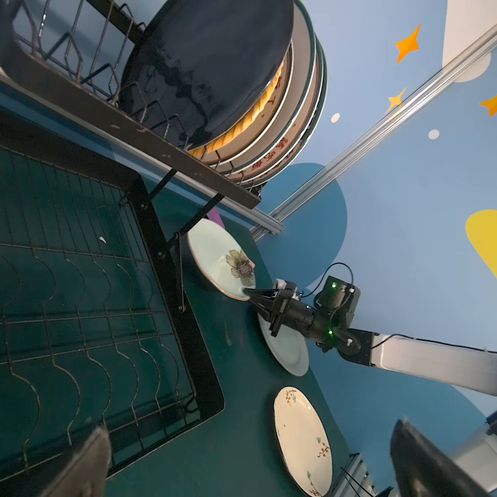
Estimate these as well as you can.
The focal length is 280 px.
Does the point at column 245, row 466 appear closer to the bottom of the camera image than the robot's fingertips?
yes

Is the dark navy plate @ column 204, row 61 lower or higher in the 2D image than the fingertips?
higher

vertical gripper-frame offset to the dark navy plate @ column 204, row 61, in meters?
up by 0.137

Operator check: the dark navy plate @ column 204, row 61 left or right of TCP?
left

